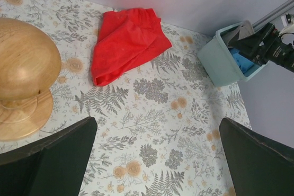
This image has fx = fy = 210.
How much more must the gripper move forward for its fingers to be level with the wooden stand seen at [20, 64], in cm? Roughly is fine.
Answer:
~11 centimetres
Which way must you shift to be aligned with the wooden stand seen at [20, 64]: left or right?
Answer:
Left
